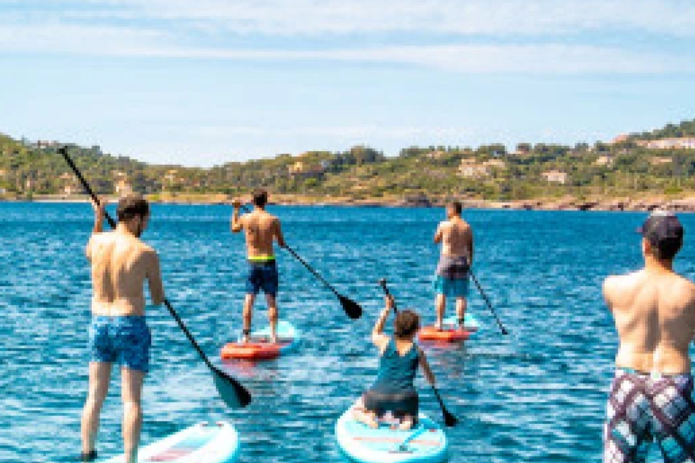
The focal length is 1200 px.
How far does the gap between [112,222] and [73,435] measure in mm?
4718

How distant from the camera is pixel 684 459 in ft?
29.5

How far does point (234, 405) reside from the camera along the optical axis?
17.9m

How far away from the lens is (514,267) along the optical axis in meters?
68.1

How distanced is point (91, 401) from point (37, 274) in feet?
156

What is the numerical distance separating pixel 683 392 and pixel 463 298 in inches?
788

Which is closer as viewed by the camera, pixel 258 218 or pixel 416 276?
pixel 258 218

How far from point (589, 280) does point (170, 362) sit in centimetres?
3636

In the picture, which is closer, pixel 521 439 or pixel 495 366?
pixel 521 439

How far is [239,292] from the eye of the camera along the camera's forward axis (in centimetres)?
4857

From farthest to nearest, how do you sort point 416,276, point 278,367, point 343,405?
point 416,276 → point 278,367 → point 343,405

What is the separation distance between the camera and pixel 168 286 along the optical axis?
49813 mm

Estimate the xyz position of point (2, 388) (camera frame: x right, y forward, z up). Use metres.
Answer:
(-6.35, 21.86, -2.88)

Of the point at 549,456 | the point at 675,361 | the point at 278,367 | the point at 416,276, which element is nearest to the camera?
the point at 675,361

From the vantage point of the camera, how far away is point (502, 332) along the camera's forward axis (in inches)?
1260

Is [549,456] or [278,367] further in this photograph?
[278,367]

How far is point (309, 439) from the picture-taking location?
17417mm

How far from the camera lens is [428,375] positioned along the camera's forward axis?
16.3 metres

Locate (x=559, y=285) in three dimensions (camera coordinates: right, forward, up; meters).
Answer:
(9.54, 53.80, -2.46)

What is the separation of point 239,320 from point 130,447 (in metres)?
22.2

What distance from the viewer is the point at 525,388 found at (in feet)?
74.7

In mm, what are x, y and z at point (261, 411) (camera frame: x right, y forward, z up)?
(-1428, 19631, -2973)

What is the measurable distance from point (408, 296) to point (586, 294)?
724 cm
